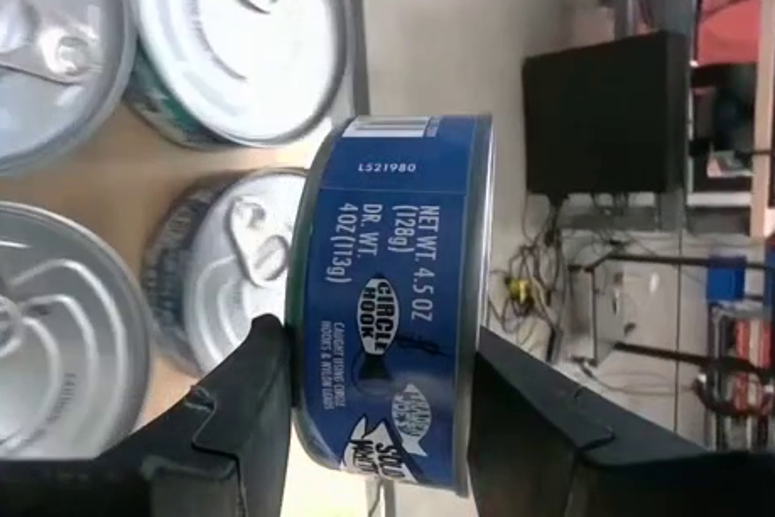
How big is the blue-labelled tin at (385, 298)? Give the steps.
Physical span ≈ 6.8 cm
Opposite edges: (370, 474), (401, 119)
Span in the image = √((401 - 370)² + (474 - 119)²) = 356 px
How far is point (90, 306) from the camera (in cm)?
14.6
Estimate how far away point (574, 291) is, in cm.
278.9
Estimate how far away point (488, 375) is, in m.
0.082
